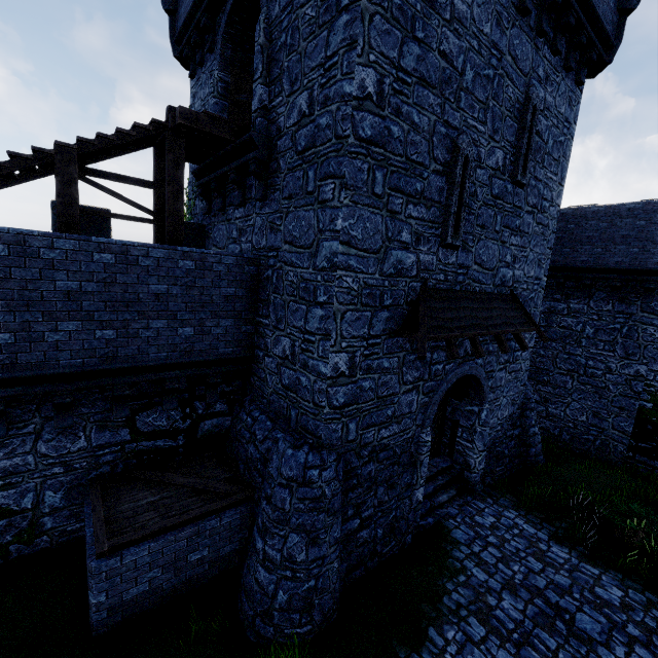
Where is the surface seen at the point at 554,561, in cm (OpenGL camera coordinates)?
(552, -570, -805)

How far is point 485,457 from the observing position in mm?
11195

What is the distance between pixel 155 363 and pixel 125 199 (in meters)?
4.33

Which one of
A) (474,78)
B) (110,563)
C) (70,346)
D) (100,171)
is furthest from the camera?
(100,171)

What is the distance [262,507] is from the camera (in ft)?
21.4

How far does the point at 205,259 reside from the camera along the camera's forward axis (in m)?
7.46

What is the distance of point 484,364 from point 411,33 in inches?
326

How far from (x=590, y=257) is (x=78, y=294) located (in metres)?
17.7

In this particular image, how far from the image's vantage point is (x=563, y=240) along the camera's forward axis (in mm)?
14656

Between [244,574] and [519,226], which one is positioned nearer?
[244,574]

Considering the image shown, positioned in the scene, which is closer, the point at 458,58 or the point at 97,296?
the point at 97,296

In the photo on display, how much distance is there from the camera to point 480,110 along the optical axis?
760cm

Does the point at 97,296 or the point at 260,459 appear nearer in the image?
the point at 97,296

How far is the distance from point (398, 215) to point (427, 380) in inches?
162

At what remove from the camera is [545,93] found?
925 centimetres

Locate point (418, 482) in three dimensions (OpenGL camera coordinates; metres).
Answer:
(2.35, -4.01, -8.58)

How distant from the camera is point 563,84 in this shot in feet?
32.2

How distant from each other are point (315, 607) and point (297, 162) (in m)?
8.49

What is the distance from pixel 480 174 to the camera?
8062mm

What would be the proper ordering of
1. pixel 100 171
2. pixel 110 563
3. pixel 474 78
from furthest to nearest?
pixel 100 171
pixel 474 78
pixel 110 563

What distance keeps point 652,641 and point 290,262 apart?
10.2 metres

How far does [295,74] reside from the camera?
670cm

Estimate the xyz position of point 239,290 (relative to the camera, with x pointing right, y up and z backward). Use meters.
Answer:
(-2.21, 0.95, -8.09)
